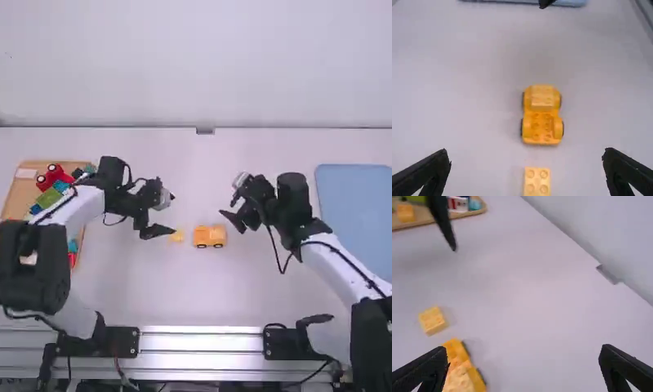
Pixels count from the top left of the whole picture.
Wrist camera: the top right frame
up or down, end-effector frame, gripper line to the small yellow studded block at (x=537, y=179), how far
[A] up 9.9 cm
[B] down 9.9 cm
B
How far laterally do the gripper fingers have to travel to be aligned with the small yellow studded block at (x=537, y=179)?
right 1.4 cm
Compute the distance along the gripper's forward axis from the finger tips to the small yellow studded block at (x=537, y=179).
[A] 6.0 cm
[B] 1.9 cm
[C] 3.4 cm
[D] 10.6 cm
A
